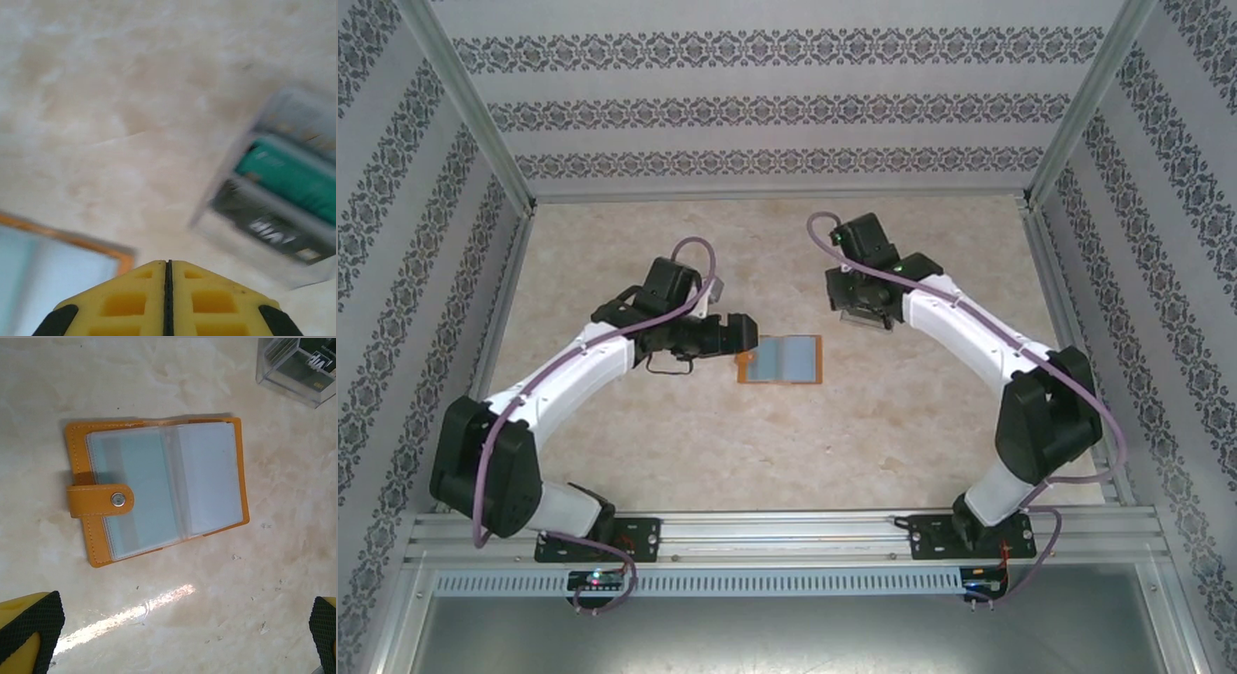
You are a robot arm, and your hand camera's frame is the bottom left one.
The distance from the fingertips to the open holder at pixel x=241, y=471 is 0.193 m.
